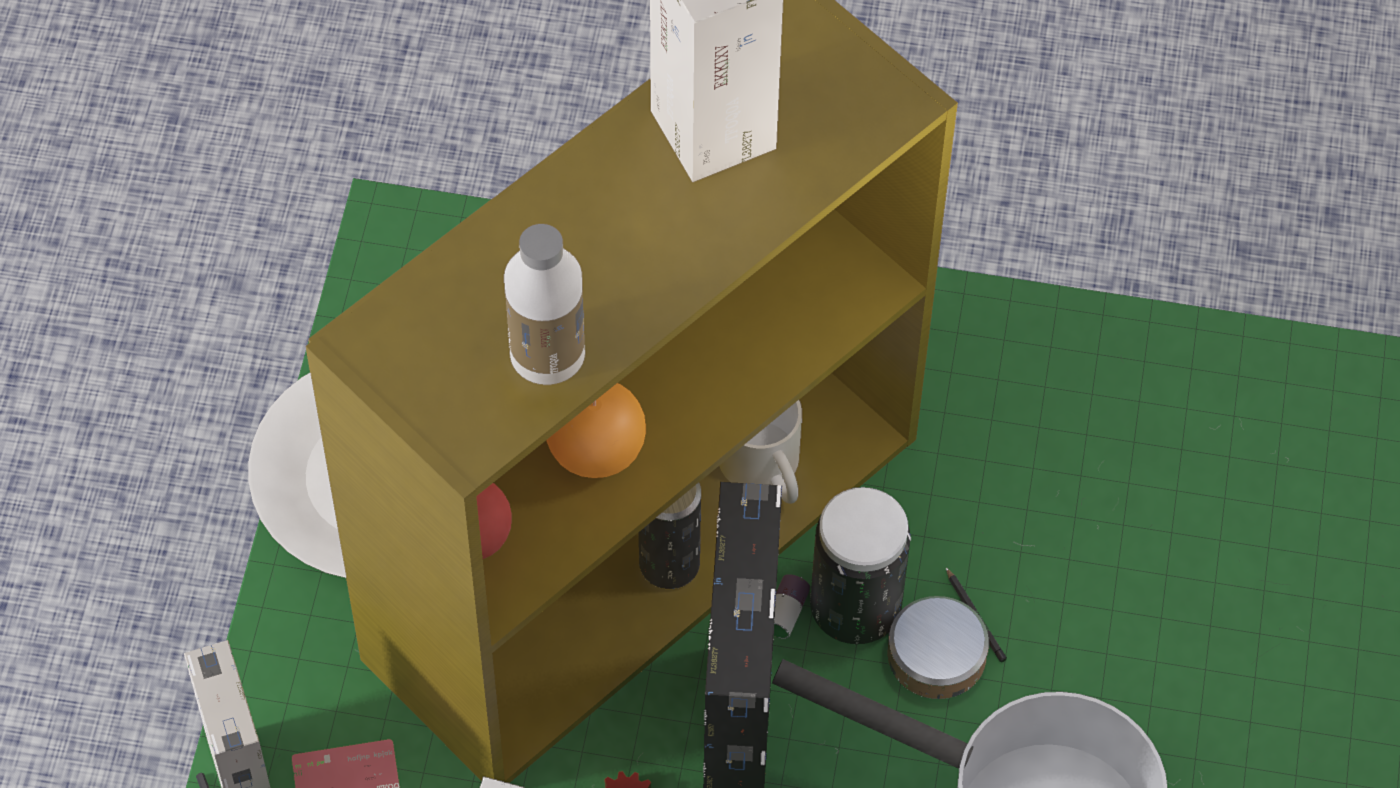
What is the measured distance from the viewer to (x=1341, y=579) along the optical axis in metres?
3.005

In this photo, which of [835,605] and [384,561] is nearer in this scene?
[384,561]

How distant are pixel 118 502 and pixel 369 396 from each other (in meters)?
1.308

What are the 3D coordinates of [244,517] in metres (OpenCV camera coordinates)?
(-0.493, 0.134, 3.725)

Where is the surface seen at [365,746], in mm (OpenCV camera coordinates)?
(-283, 299, 2916)

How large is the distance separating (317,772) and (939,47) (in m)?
1.487

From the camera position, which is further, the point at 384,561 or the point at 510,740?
the point at 510,740

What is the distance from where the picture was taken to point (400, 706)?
9.633 ft

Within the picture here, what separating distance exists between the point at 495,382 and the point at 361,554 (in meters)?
0.309

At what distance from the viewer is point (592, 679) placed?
9.640 ft

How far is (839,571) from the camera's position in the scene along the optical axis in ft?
9.383

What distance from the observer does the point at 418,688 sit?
287.1cm

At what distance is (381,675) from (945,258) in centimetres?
117.7

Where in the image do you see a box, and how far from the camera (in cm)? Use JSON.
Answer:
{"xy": [741, 635], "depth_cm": 264.6}

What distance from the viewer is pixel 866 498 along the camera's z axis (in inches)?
113.12

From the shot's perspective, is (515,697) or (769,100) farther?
(515,697)

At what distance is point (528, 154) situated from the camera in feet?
13.023

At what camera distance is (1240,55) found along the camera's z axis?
13.282 ft
